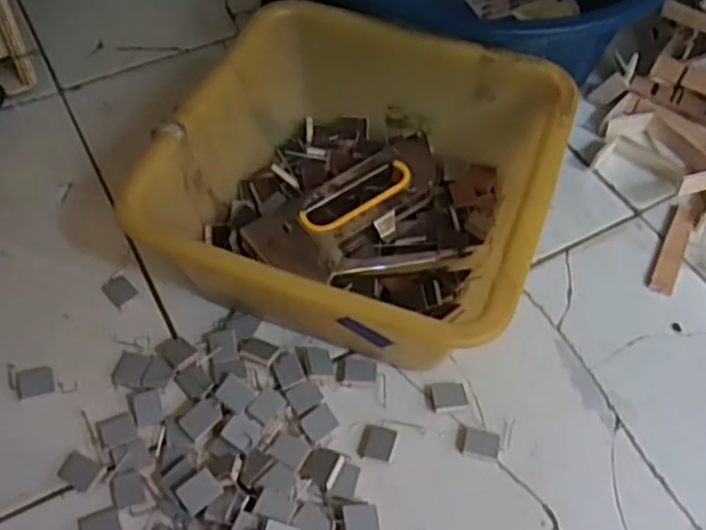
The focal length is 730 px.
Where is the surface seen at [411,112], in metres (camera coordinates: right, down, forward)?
(0.050, -0.133, 0.629)

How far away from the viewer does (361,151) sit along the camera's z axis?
62.5 cm

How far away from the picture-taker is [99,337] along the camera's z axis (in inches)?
21.63

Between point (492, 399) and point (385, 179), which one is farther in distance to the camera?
point (385, 179)

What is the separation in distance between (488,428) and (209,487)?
0.20 m

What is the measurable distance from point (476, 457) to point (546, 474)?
0.05 m

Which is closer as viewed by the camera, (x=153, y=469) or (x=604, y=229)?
(x=153, y=469)

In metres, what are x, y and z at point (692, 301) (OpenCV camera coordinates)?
(0.270, 0.029, 0.579)

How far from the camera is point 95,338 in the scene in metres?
0.55

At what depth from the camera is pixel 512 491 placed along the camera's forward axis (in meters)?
0.49

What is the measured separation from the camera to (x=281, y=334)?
0.55 m

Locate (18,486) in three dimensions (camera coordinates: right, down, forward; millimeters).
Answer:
(-224, 148, 486)

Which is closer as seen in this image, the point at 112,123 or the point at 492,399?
the point at 492,399

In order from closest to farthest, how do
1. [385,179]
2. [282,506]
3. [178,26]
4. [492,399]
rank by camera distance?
1. [282,506]
2. [492,399]
3. [385,179]
4. [178,26]

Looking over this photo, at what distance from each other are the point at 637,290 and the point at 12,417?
1.588ft

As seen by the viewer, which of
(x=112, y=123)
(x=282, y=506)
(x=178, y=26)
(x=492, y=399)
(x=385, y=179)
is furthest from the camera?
(x=178, y=26)

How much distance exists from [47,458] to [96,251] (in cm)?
17.3

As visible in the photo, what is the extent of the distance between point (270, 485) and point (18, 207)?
340 mm

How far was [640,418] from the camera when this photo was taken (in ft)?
1.72

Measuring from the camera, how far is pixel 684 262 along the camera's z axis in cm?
60.2

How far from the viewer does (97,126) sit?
68.9cm

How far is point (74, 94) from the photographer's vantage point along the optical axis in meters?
0.72

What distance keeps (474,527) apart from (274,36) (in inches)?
16.02
